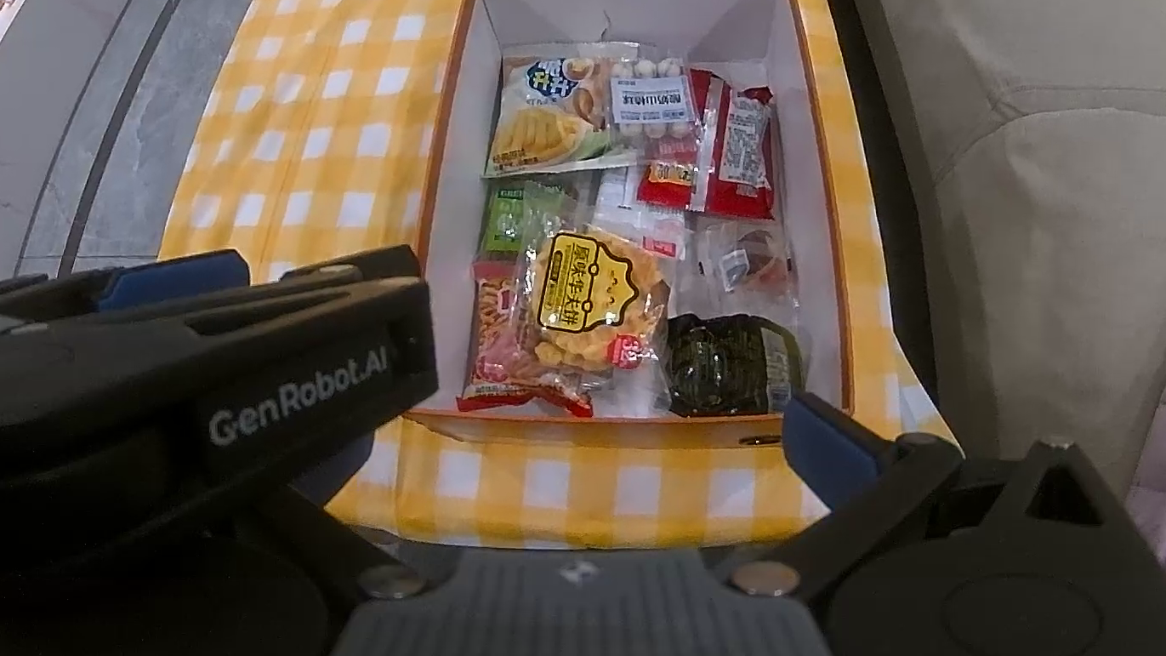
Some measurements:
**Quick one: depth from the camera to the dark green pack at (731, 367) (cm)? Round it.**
34 cm

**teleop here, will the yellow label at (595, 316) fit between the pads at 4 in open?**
yes

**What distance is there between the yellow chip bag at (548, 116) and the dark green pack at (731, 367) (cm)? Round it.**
20 cm

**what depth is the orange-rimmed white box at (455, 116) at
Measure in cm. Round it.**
38 cm

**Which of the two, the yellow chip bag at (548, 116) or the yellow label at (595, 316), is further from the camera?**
the yellow chip bag

